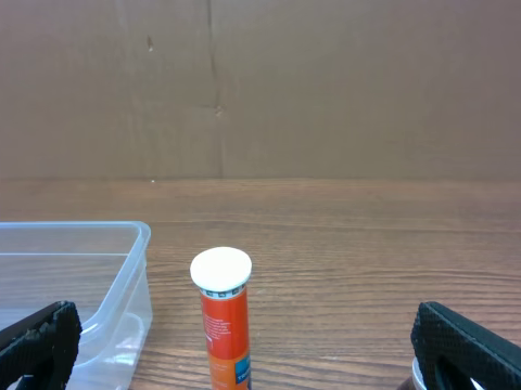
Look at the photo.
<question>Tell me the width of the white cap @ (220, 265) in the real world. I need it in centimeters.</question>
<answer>roughly 3.4 cm</answer>
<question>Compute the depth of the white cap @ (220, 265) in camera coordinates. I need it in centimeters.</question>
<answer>That's 19.9 cm.</answer>
